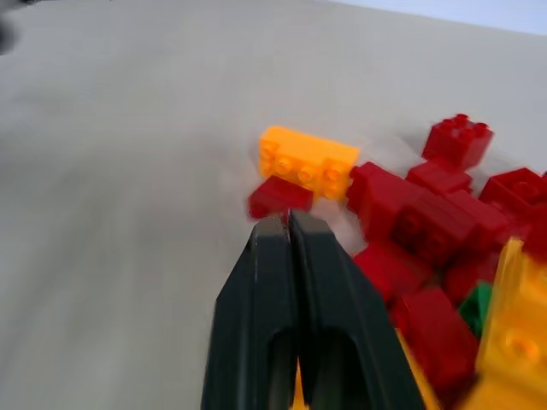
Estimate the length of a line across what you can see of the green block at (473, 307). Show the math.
Physical size: about 1.7 cm
Endpoints: (469, 326), (479, 283)
Size in pixels = sqrt((479 - 469)^2 + (326 - 283)^2) = 44 px
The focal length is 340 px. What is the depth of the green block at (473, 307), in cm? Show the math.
Depth = focal length * physical size / size in pixels = 340 * 1.7 / 44 = 13.1 cm
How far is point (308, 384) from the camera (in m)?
0.066
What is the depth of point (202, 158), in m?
0.238
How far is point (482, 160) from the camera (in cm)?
24.7
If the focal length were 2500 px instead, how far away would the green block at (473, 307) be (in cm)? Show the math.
Depth = focal length * physical size / size in pixels = 2500 * 1.7 / 44 = 96.6 cm
